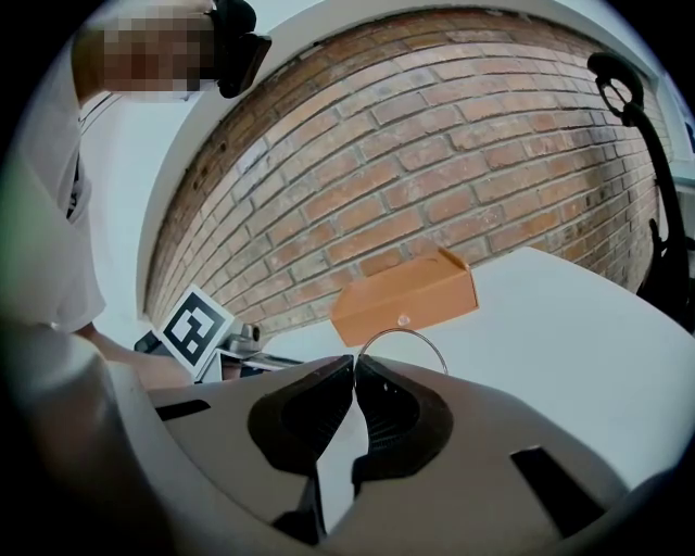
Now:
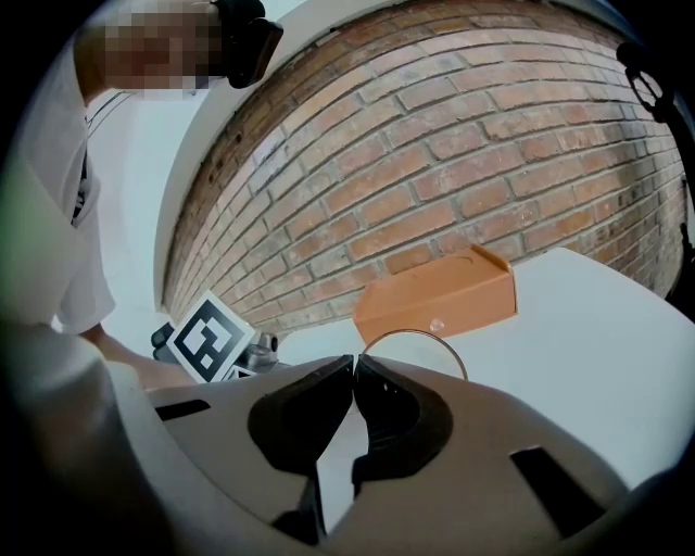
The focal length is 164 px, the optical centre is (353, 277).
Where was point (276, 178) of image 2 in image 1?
[258, 187]
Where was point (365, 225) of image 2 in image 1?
[341, 231]
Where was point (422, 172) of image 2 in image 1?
[392, 182]
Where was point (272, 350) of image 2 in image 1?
[253, 339]
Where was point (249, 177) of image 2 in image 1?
[232, 185]
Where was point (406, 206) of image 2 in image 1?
[378, 214]
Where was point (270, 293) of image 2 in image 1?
[253, 298]
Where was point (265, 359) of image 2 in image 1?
[247, 346]
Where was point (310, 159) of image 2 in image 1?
[290, 170]
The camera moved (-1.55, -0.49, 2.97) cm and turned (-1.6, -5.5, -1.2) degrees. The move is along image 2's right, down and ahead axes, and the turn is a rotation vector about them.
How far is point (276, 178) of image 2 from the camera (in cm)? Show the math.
In image 1: (258, 187)
Lens distortion: too large to triangulate
Depth ≈ 35.8 cm
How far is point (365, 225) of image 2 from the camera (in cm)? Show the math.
In image 1: (341, 231)
Lens distortion: small
With the camera's turn undone = (341, 231) rotated by (1.6, 5.5, 1.2) degrees = (358, 226)
Disparity in x = 358 − 365 = -7 px, too small to triangulate
Depth ≈ 33.9 cm
